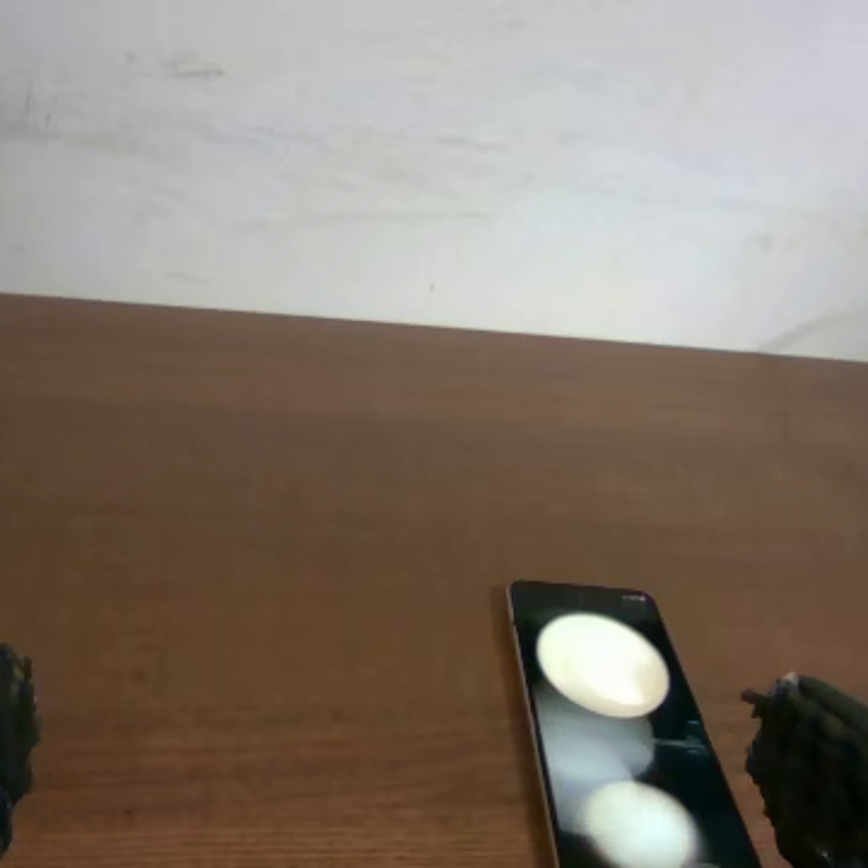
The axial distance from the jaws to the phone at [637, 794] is 12.4 cm.
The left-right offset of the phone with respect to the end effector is 8.2 cm to the right.
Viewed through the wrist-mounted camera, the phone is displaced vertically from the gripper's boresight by 16.6 cm down.
